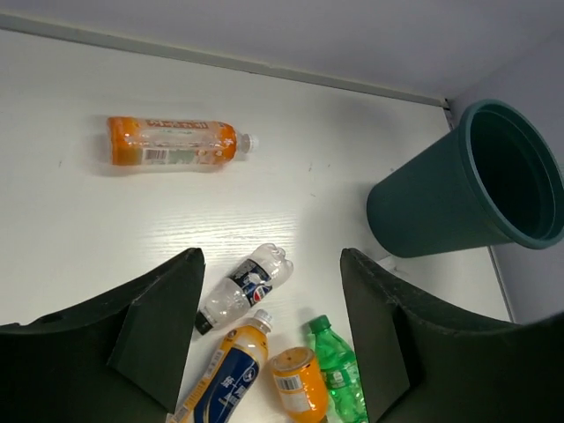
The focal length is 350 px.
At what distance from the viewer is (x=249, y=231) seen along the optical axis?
54.3 centimetres

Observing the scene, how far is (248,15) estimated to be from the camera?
1.820ft

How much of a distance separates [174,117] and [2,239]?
281 millimetres

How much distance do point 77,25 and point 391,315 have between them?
63.6 cm

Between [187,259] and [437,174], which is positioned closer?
[187,259]

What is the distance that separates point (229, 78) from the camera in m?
0.617

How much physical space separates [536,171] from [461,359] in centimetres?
64.5

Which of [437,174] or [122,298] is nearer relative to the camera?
[122,298]

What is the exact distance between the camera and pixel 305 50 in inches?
25.71

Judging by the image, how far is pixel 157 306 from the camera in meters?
0.098

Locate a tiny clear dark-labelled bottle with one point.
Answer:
(242,288)

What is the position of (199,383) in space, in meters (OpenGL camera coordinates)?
(-0.103, -0.203, -0.416)

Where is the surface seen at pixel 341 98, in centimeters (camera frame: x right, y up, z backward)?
(12.1, 25.1, -73.0)

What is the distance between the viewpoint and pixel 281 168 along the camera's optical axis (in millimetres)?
607

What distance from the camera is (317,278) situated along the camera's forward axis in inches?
22.56

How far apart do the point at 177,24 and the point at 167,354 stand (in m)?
0.579

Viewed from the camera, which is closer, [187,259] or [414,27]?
[187,259]

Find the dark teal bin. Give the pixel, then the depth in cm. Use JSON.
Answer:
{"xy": [467, 189], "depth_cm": 45.4}

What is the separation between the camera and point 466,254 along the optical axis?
2.487 ft
